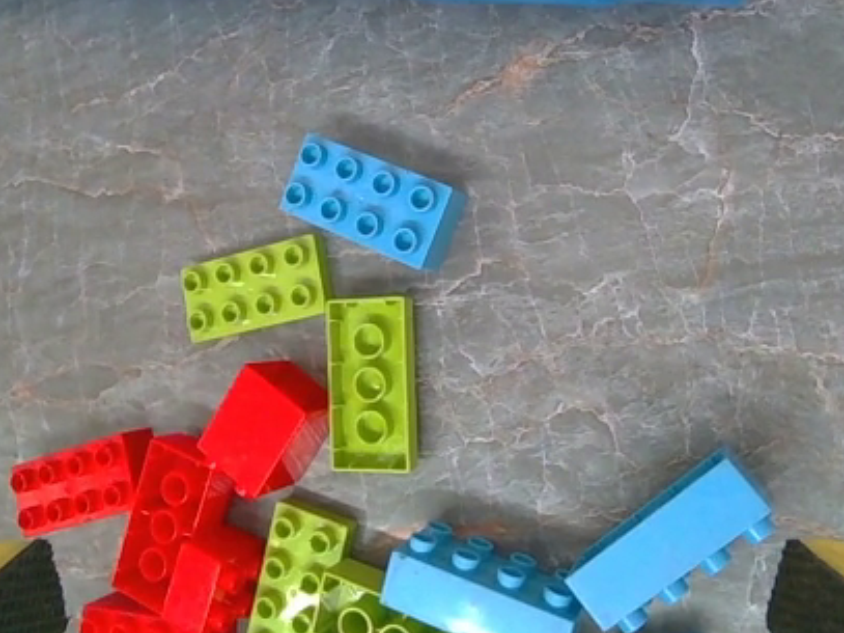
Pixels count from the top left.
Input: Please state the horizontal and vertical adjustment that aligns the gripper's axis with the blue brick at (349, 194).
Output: Left: 0.023 m, down: 0.034 m.
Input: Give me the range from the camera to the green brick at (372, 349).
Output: 0.307 m.
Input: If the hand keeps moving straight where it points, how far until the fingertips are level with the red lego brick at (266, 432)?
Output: 0.170 m.
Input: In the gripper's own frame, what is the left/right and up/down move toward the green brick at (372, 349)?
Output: Left: 0.015 m, down: 0.088 m.
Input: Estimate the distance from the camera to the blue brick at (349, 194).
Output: 0.301 m.
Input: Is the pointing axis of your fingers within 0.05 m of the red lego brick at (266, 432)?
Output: No.
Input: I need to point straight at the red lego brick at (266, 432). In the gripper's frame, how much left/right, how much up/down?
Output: Left: 0.053 m, down: 0.109 m.
